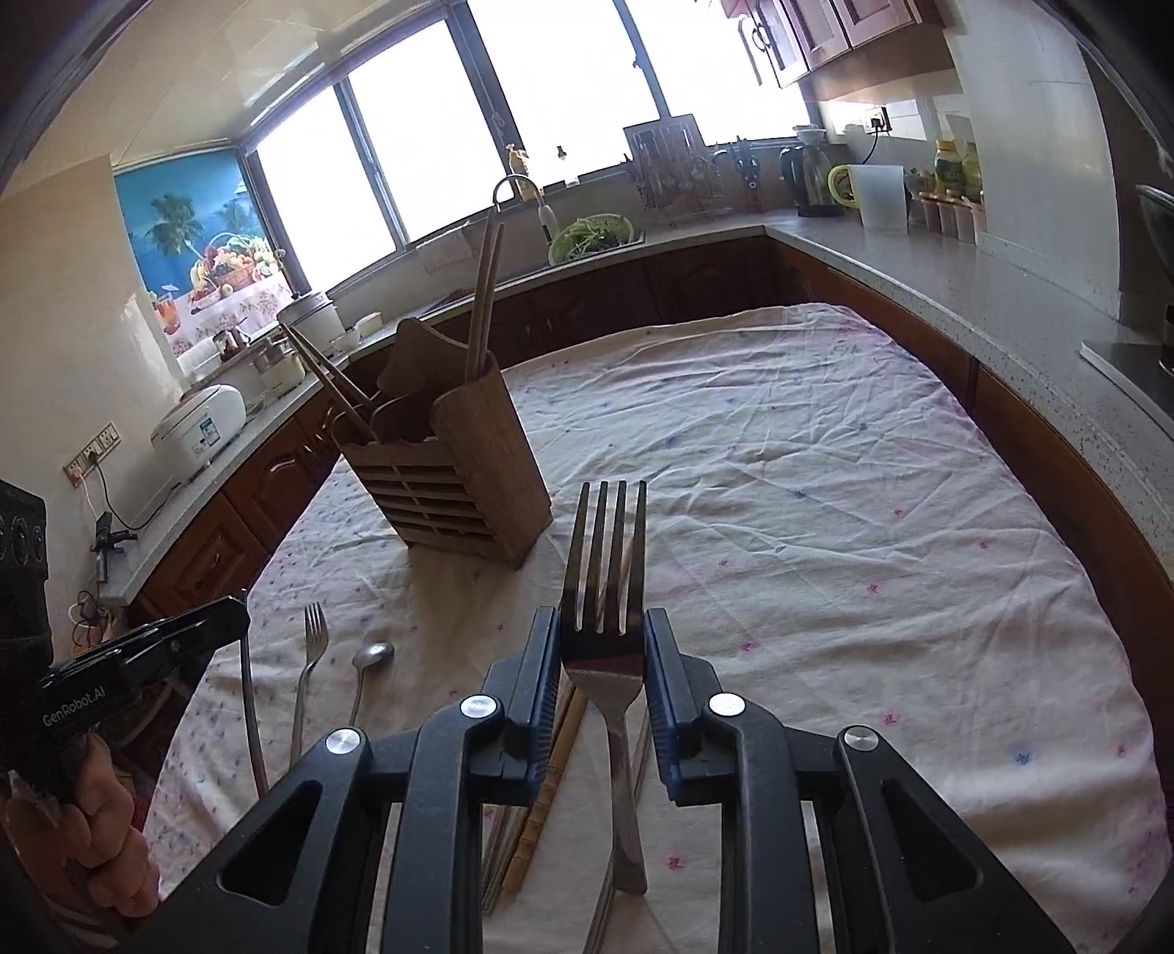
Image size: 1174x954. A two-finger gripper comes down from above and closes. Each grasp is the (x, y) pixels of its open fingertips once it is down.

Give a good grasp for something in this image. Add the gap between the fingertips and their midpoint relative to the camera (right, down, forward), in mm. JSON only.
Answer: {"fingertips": [[300, 630], [335, 610]], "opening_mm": 45, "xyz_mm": [-254, 106, 345]}

